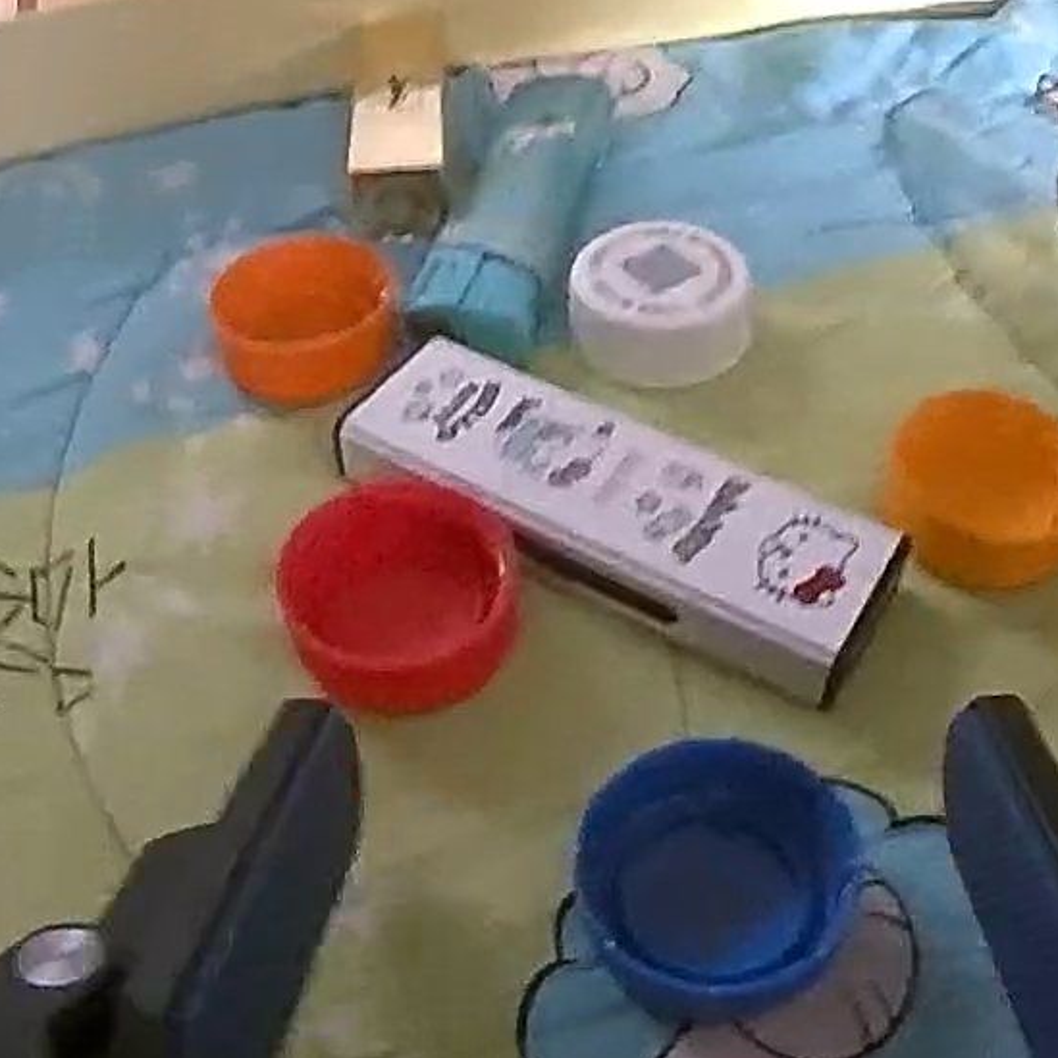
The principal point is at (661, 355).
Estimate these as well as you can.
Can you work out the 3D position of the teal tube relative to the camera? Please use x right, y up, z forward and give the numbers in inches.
(-0.9, 1.4, 8.1)

